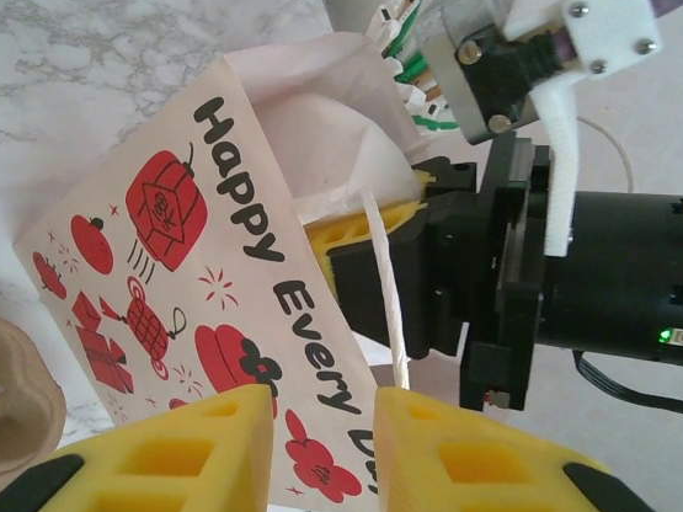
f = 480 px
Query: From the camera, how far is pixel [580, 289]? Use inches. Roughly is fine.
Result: ~6 in
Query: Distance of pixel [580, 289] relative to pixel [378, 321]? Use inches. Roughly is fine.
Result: ~3 in
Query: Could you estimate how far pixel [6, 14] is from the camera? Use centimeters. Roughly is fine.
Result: ~37 cm
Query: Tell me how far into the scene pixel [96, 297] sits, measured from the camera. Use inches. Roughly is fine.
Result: ~11 in
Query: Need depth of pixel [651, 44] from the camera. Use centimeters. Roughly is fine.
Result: ~11 cm
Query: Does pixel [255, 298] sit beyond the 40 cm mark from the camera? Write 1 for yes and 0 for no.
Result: 0
